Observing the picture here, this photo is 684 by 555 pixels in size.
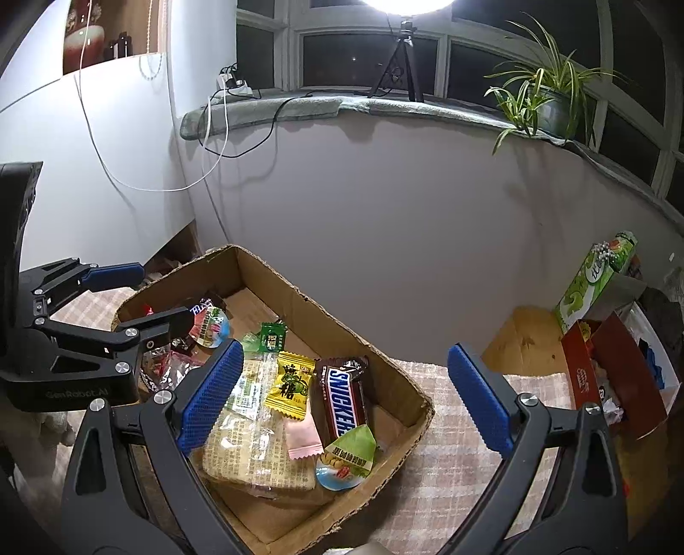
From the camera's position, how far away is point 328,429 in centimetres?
15.7

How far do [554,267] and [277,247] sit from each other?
72.4cm

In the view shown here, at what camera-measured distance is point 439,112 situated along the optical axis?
15.32 inches

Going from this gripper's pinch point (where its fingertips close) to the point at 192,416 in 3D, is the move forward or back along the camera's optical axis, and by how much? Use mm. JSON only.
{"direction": "back", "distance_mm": 67}

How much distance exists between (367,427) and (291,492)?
0.226 feet

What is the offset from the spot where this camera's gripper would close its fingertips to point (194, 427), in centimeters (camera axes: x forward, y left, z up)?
(-6.7, 4.8, -1.3)

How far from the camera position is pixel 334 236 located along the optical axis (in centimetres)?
61.2

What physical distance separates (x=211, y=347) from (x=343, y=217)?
42.3 centimetres

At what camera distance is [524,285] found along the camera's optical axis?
0.559m

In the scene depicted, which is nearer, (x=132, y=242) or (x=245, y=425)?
(x=245, y=425)

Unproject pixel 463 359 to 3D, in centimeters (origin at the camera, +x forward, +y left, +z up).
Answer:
(9.7, -5.0, -3.7)

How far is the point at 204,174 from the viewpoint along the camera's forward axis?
589 millimetres

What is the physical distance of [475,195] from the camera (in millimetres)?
467

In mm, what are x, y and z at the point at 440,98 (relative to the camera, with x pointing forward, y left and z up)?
(906, -415, 734)

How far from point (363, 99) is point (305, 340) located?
42.4cm

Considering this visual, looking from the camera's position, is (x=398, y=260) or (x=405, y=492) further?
(x=398, y=260)

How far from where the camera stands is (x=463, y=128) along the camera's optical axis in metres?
0.395

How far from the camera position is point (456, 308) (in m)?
0.655

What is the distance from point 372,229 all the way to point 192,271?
0.409 meters

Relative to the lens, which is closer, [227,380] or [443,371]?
[227,380]

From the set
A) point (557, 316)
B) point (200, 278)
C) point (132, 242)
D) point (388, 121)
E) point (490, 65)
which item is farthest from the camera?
point (490, 65)

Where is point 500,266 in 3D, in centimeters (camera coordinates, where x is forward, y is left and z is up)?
(54.6, -37.1, 0.7)

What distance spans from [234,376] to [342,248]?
0.540m

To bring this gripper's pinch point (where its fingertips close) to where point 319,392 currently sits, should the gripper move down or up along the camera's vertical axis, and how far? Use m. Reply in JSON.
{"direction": "down", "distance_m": 0.052}

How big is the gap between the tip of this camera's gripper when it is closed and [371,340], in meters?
0.717

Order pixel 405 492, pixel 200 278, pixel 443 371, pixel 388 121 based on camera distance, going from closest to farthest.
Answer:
pixel 405 492 → pixel 443 371 → pixel 200 278 → pixel 388 121

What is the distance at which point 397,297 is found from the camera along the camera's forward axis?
680 millimetres
